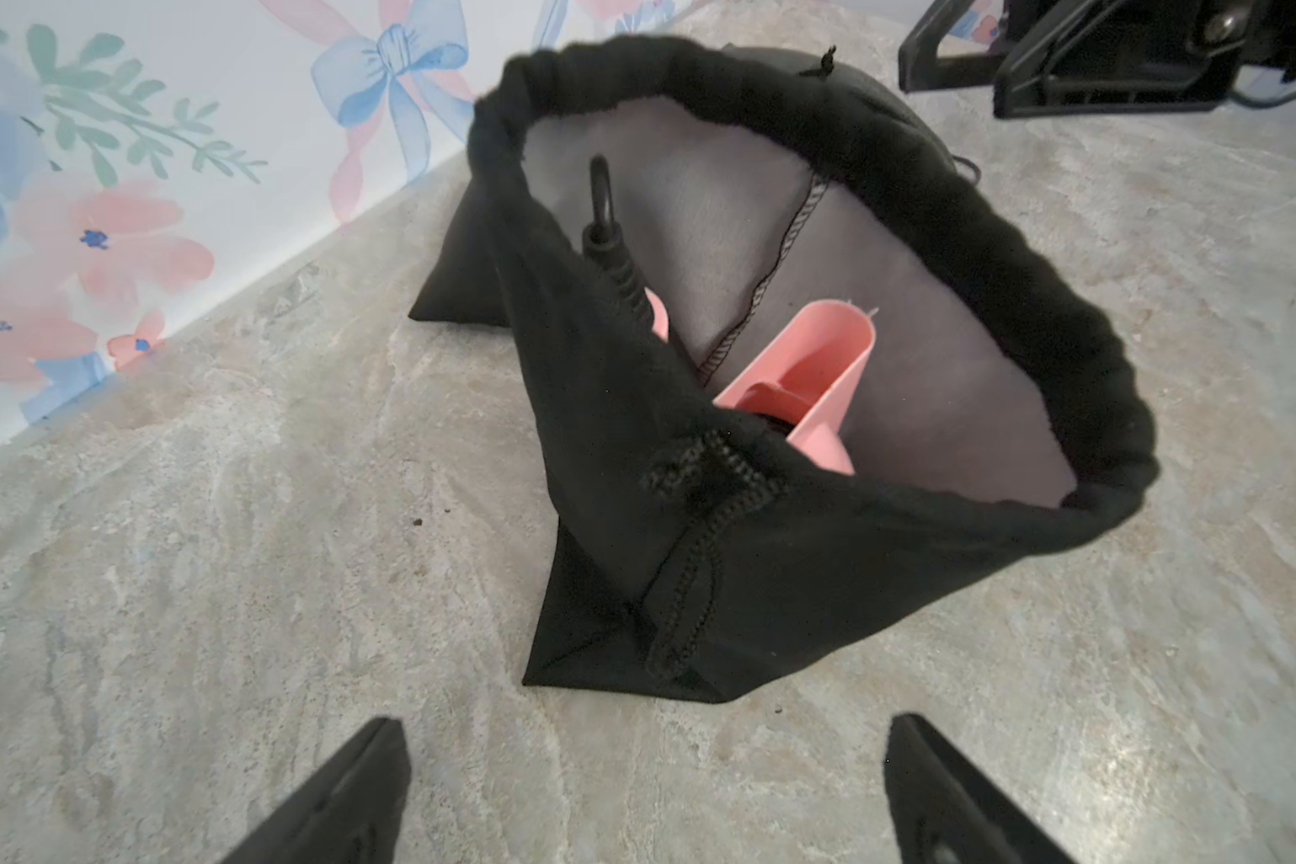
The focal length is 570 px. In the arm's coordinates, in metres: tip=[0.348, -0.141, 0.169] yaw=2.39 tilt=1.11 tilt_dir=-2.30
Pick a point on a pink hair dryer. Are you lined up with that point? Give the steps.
Pink hair dryer: pixel (797, 384)
Spot straight below the gripper: (671, 810)
Offset right in the image ≈ 0.043 m
Offset up in the image ≈ 0.093 m
Image right, in the arm's axes = (cos(yaw), sin(yaw)) = (cos(2.39), sin(2.39)) = (-0.731, 0.683)
Image up, in the arm's axes = (-sin(yaw), cos(yaw)) = (-0.683, -0.731)
Move = offset right · image right + offset up · image up = 0.043 · (-0.731, 0.683) + 0.093 · (-0.683, -0.731) = (-0.095, -0.039) m
New position = tip + move = (0.348, -0.141) + (-0.095, -0.039) = (0.253, -0.180) m
Length of the move = √((-0.095)² + (-0.039)²) = 0.103 m
Lined up (within 0.02 m)? 0.103 ≥ 0.02, so no
